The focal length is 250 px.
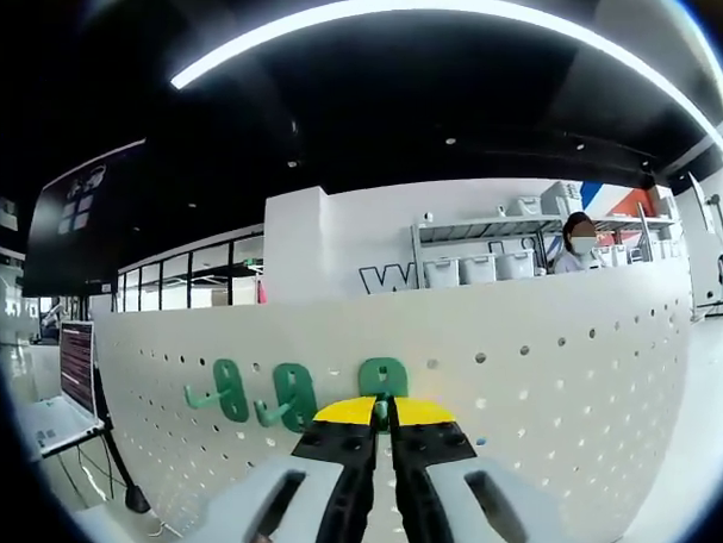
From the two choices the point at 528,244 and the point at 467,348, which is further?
the point at 528,244

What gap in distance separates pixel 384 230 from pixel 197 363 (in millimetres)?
2681

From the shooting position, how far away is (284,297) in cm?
258.2

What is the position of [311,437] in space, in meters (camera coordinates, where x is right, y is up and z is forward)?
(-0.017, -0.052, 0.066)

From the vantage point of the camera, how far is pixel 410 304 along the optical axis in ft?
0.406

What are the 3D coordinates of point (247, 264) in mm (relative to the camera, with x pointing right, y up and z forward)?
(-1780, 109, 3643)

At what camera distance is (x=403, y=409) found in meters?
0.090

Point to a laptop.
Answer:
(68, 385)

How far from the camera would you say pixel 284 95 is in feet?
5.438

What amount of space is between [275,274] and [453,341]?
2.716 metres

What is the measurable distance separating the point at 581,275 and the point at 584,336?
3.6cm

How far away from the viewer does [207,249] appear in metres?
3.867

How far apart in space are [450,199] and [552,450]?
2.877 metres

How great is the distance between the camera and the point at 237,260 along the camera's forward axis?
12.112ft

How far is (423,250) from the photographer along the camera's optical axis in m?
2.619

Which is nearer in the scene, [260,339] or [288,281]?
[260,339]

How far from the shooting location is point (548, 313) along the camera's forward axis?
4.26 inches

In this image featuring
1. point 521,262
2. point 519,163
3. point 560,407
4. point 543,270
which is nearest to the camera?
point 560,407
